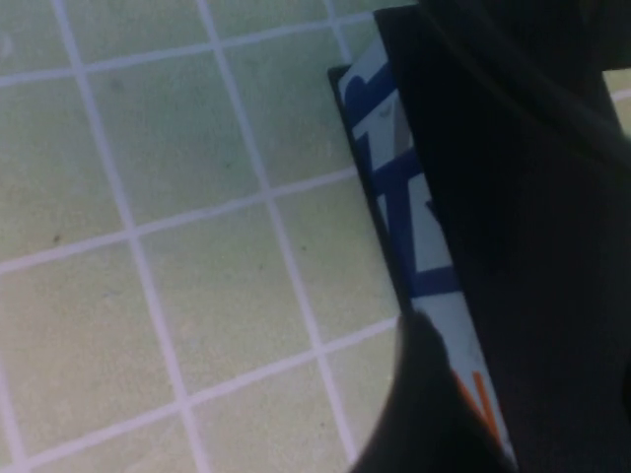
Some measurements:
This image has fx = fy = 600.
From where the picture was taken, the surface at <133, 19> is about 0.17 m away.
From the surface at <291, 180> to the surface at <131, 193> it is 0.05 m.
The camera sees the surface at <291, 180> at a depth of 0.18 m.
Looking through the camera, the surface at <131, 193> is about 0.17 m away.
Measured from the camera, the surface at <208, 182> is 0.17 m away.
